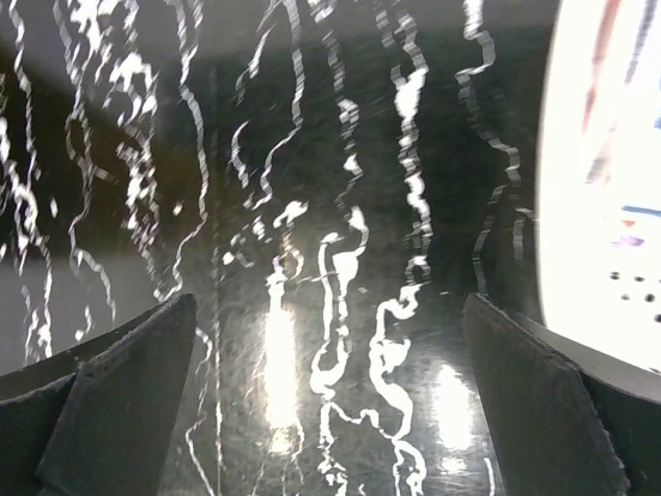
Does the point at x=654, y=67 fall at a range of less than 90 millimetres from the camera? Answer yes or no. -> no
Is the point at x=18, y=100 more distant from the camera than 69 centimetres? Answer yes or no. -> no
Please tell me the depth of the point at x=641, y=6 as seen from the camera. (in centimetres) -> The point at x=641, y=6 is at a depth of 16.0 centimetres.
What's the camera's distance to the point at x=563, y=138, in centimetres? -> From the lens, the point at x=563, y=138 is about 17.9 centimetres away.
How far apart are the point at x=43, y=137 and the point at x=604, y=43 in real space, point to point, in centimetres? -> Measured in 3D, the distance from the point at x=43, y=137 to the point at x=604, y=43 is 35.4 centimetres.
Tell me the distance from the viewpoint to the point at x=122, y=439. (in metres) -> Looking through the camera, the point at x=122, y=439 is about 0.099 metres away.
